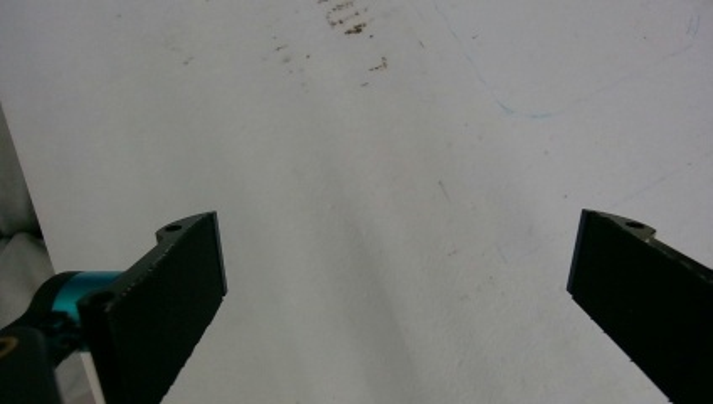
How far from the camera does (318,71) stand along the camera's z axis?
0.252m

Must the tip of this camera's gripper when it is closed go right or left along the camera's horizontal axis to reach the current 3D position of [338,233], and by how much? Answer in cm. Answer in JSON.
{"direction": "left", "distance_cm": 2.0}

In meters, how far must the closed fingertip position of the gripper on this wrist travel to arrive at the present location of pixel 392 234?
0.119

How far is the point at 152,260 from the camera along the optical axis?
0.234 ft

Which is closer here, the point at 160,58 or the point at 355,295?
the point at 355,295

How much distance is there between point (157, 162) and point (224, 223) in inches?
2.40

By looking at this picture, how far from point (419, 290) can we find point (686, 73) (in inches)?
9.74

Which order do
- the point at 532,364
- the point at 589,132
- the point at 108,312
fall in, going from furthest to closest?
the point at 589,132 → the point at 532,364 → the point at 108,312

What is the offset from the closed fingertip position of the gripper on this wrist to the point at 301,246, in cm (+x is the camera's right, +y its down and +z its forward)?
(-4.2, 2.1, 11.5)

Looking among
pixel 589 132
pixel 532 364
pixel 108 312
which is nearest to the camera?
pixel 108 312

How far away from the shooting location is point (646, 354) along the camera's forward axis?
0.074 m

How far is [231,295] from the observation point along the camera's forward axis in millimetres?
220

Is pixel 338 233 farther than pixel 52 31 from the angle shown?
No

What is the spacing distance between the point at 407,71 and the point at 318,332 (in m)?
0.182

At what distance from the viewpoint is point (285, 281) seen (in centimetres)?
22.2

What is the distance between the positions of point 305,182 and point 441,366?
13.8cm

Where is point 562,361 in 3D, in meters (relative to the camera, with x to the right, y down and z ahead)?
(0.123, 0.095, 0.216)

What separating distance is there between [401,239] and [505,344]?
3.44 inches

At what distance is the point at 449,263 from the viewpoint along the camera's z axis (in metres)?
0.227

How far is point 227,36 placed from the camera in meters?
0.257

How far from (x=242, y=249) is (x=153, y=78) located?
135mm

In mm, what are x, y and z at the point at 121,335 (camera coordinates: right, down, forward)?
(-38, 22, 59)

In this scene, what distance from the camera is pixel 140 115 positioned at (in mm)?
243

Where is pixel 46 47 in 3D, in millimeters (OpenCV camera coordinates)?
(-215, -106, 252)

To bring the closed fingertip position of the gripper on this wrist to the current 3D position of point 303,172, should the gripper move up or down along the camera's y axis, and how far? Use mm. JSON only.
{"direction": "up", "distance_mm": 25}

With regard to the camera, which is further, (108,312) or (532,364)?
(532,364)

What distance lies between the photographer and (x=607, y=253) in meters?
0.083
